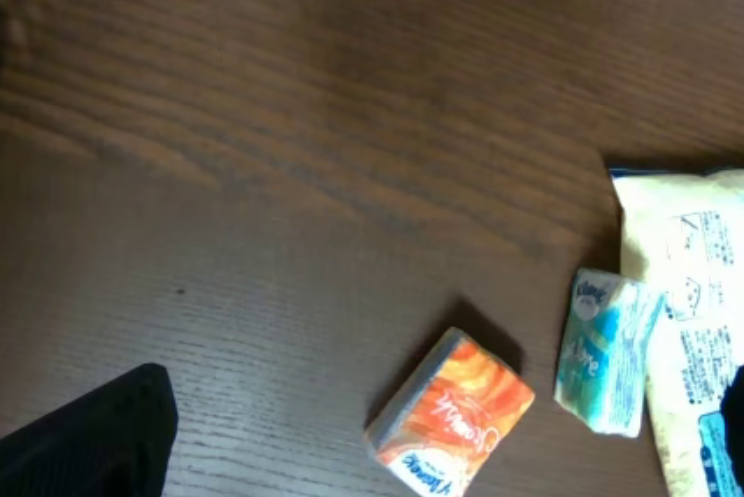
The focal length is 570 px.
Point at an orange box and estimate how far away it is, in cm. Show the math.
Pixel: (462, 401)
Endpoints: (401, 480), (498, 360)
Size in the image = √((498 − 401)² + (480 − 360)²) = 154 px
Physical size ≈ 7.3 cm
Depth = focal length × physical size / size in the image = 570 × 7.3 / 154 = 27.0 cm
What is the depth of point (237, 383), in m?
0.285
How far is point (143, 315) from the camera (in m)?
0.277
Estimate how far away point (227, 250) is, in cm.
28.5
